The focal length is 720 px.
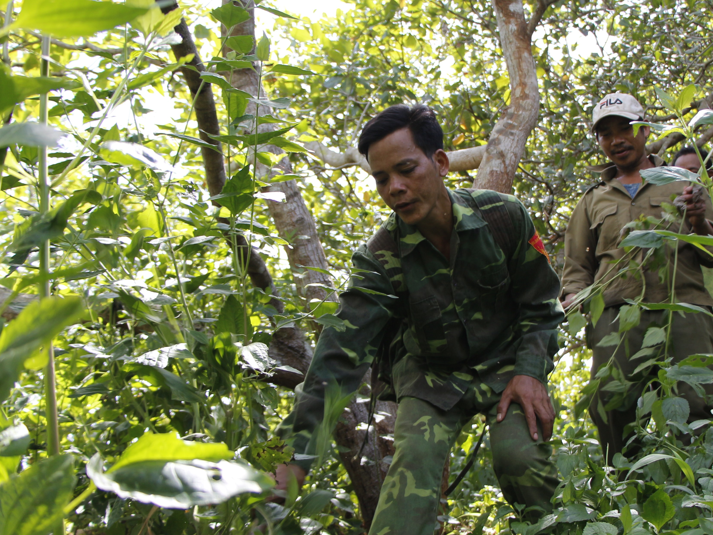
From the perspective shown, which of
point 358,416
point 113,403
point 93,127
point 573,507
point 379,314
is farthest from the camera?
point 358,416

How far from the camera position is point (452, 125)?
498cm

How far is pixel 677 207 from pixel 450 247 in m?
0.75

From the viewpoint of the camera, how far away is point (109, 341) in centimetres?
196

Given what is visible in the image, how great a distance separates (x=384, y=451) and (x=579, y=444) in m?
1.17

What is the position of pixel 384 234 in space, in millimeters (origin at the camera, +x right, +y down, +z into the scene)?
(101, -114, 2530)

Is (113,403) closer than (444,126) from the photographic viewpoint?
Yes

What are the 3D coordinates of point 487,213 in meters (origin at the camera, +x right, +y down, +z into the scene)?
(0.46, -0.19, 2.49)

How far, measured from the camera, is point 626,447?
1659mm

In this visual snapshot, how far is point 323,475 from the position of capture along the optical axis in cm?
212

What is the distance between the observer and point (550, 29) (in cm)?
563

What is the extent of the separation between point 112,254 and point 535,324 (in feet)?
4.84

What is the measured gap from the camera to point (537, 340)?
2.29 metres

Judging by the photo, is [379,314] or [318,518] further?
[379,314]

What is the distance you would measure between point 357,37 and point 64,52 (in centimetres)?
300

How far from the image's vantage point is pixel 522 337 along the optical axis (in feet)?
7.69

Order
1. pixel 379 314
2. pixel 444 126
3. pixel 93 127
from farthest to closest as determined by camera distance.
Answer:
pixel 444 126
pixel 379 314
pixel 93 127

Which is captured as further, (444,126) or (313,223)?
(444,126)

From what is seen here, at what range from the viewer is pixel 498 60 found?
602 cm

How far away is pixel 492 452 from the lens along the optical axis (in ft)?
6.88

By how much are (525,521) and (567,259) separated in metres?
1.96

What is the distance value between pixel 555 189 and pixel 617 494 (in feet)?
12.6

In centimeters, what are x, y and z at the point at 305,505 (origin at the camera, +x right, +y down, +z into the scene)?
(-7, 32, 98)
